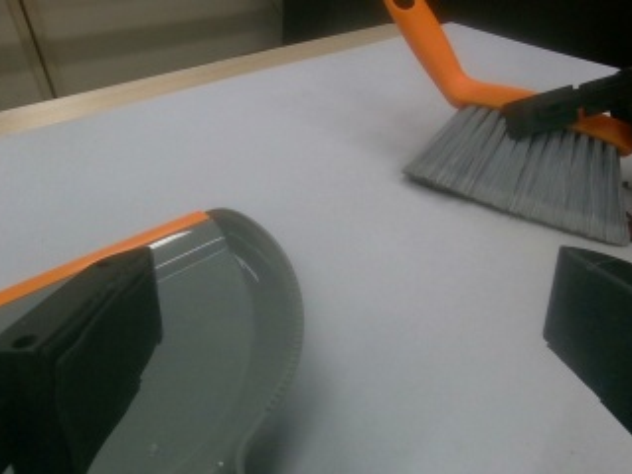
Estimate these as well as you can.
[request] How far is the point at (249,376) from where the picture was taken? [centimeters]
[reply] About 17.9 cm from the camera.
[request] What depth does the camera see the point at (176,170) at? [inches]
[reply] 11.8 in from the camera.
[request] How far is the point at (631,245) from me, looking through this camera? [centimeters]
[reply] I'd estimate 26.8 cm.
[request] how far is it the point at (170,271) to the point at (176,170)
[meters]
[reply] That's roughly 0.104 m.
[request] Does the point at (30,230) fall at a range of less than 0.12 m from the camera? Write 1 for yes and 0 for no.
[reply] 0
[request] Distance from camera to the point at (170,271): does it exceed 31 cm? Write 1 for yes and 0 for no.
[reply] 0
